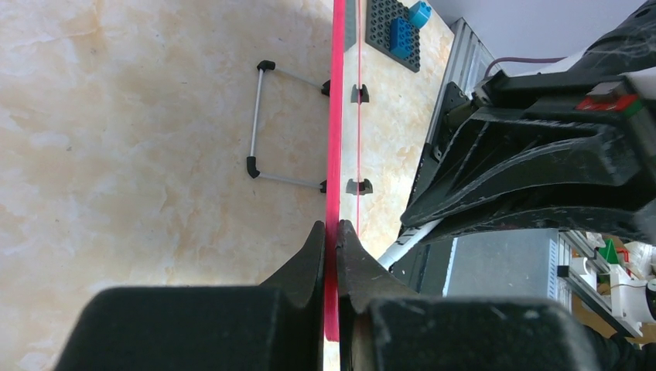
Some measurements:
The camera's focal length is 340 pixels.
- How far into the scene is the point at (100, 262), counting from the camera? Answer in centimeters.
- 29.2 centimeters
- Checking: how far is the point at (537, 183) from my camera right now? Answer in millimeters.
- 152 millimeters
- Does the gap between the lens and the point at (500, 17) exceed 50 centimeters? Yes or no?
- yes
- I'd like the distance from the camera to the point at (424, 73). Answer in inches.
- 25.8 inches
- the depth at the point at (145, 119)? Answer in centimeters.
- 33.7 centimeters
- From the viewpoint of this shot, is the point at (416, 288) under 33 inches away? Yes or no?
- yes
